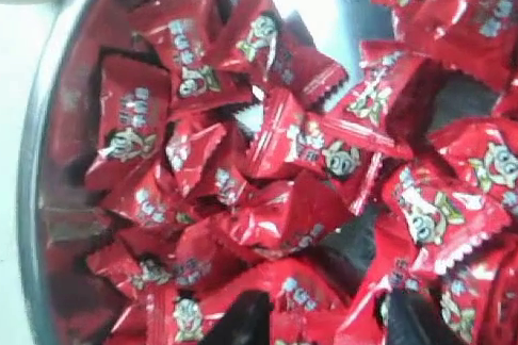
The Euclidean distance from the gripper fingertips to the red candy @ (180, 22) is 4.3in.
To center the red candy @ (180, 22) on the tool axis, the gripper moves 1.9in to the left and 2.4in up.
